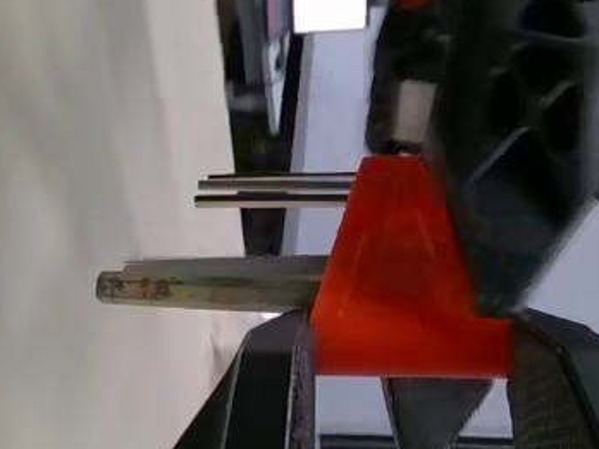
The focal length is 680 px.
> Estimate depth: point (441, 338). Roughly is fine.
Its depth is about 4 inches.
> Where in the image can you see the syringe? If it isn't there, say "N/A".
N/A
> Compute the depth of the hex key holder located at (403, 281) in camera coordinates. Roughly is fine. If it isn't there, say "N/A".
Depth: 4 inches.
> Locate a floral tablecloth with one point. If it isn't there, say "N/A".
N/A
